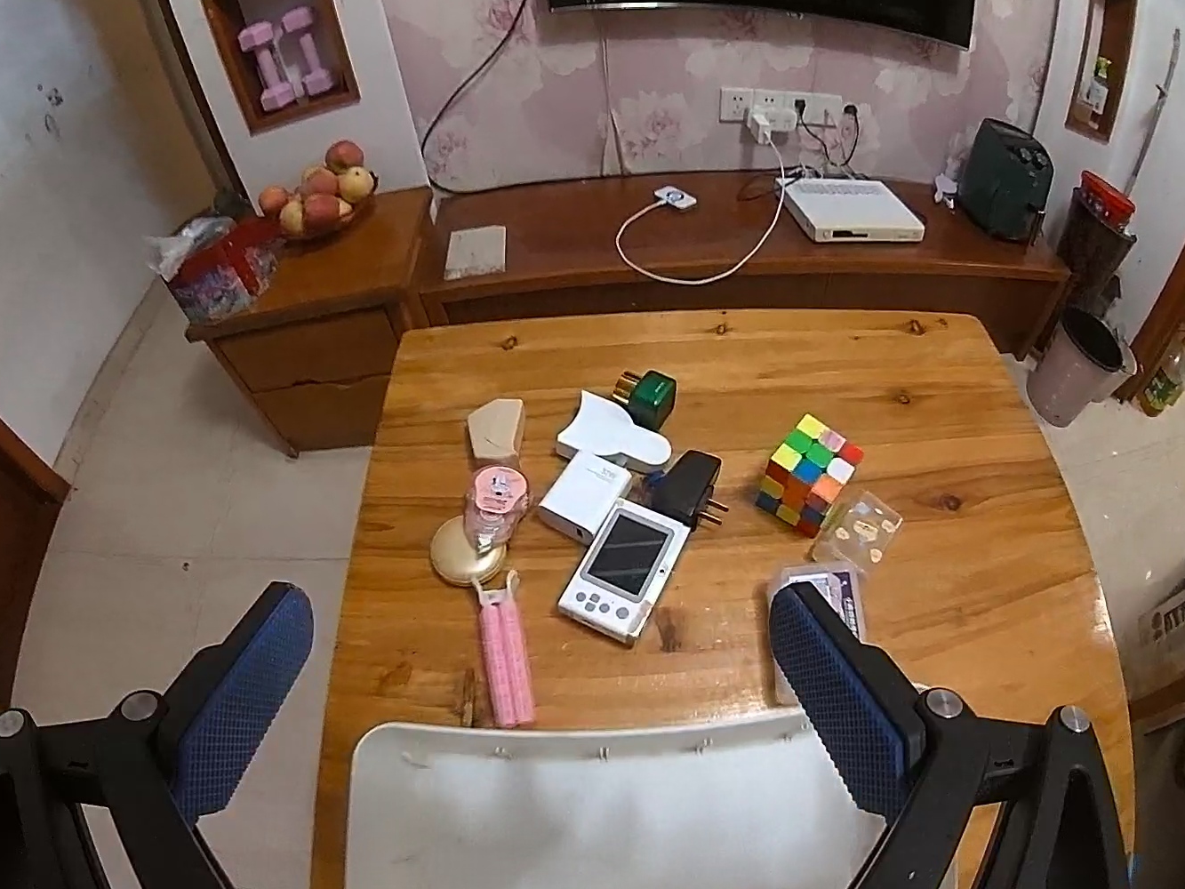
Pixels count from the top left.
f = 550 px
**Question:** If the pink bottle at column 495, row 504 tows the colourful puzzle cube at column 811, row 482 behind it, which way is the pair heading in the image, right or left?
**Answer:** Left.

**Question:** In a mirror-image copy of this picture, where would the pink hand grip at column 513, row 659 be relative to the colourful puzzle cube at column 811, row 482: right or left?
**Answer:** Right.

